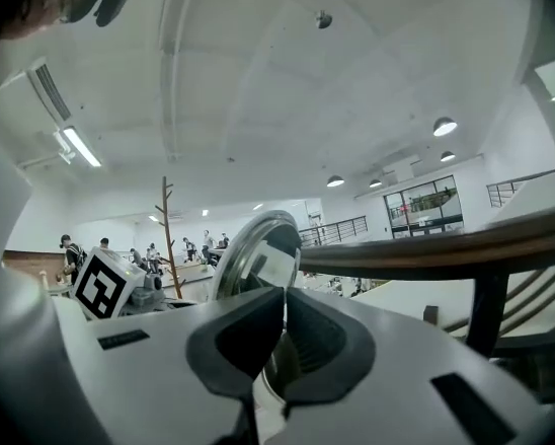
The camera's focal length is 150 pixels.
Which has the lower depth value, pixel column 362, row 131 or pixel column 331, row 81?
pixel column 331, row 81

What's the range from the camera to pixel column 255, row 112? Round it.
267cm

How far away from the viewer does pixel column 307, row 80 sit? Round it.
208cm

